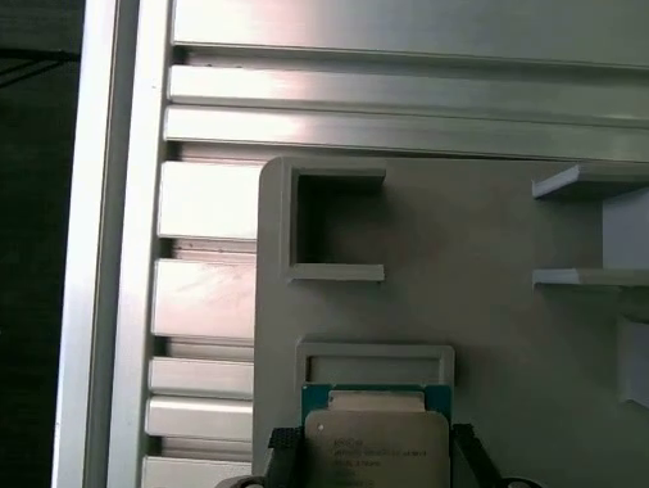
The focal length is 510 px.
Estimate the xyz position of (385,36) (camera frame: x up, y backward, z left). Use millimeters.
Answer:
(85, -209, -25)

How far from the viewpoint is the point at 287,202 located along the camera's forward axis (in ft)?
0.53

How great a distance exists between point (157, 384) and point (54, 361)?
1.00 metres

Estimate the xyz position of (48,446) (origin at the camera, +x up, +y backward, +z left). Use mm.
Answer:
(-417, -1058, 569)

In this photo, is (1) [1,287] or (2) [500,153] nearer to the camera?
(2) [500,153]

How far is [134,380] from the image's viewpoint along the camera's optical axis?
208 millimetres

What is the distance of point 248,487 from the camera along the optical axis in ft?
0.36

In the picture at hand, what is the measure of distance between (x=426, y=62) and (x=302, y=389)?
139 millimetres

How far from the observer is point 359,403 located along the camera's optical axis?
154mm

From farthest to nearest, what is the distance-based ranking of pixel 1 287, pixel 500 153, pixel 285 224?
pixel 1 287 → pixel 500 153 → pixel 285 224

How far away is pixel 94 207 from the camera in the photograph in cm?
21.2

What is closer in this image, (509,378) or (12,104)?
(509,378)

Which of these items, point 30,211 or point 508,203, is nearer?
point 508,203

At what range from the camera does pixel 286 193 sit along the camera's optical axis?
0.16 m

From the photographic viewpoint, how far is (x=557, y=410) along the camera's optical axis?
19.2 cm

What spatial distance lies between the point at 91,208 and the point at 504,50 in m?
0.18

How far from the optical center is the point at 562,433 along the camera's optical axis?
0.629 feet

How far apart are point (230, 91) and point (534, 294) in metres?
0.15

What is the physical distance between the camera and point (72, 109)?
109.6 centimetres

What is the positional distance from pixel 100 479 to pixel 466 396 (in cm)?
15.1

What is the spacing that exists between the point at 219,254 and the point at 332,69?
8.9 cm

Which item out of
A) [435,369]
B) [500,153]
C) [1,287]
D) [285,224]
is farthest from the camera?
[1,287]

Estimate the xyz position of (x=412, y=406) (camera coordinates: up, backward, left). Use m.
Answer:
(-0.049, -0.152, -0.026)
